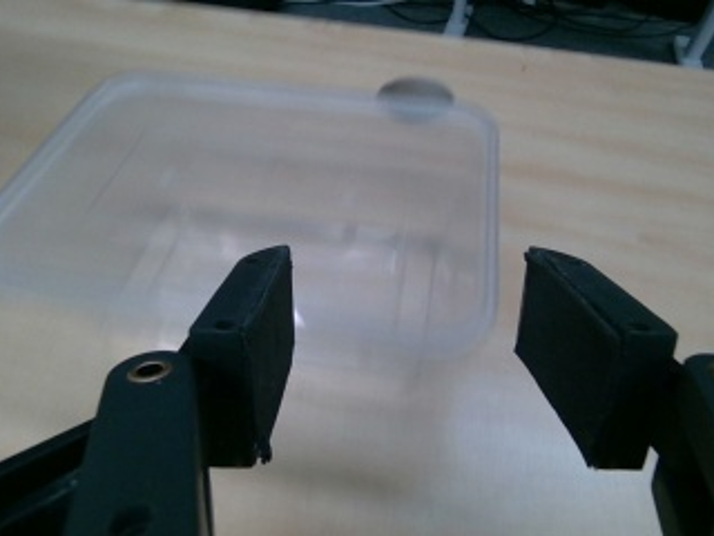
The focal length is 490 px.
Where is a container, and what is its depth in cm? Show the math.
Location: (230, 206)
Endpoints: (1, 192), (497, 236)
Span in pixels = sqrt((497 - 1)^2 + (236 - 192)^2) = 498 px
Physical span: about 26.1 cm
Depth = focal length * physical span / span in pixels = 490 * 26.1 / 498 = 25.7 cm
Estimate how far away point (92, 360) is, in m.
0.20
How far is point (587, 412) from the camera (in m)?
0.08
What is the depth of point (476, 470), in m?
0.17
